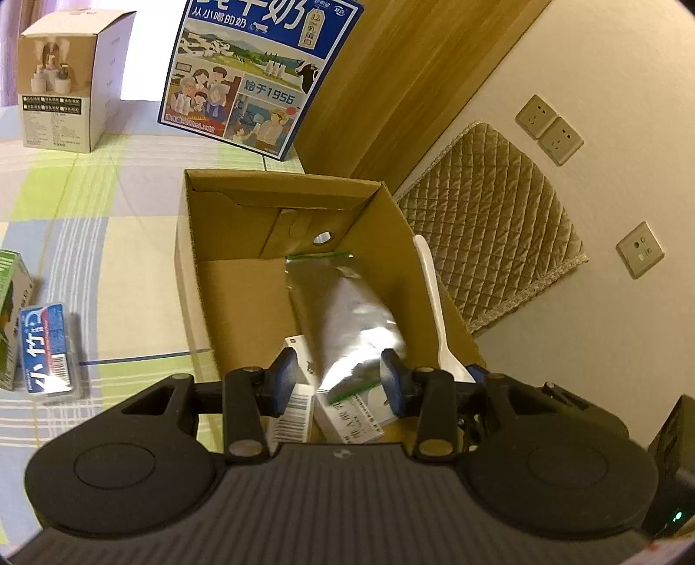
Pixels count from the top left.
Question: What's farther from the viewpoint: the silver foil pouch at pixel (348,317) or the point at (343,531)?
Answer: silver foil pouch at pixel (348,317)

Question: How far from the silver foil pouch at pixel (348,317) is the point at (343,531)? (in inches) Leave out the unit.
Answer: 11.0

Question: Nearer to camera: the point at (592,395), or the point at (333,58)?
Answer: point at (333,58)

